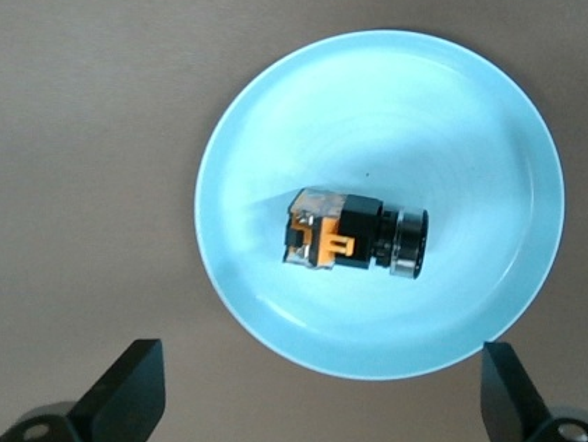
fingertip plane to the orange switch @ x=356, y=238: 9 centimeters
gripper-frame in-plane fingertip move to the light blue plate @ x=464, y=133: Right: 7 centimeters; up: 7 centimeters
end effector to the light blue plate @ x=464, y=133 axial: 12 centimeters
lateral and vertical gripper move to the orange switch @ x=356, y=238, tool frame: Right: 1 centimeter; up: 2 centimeters
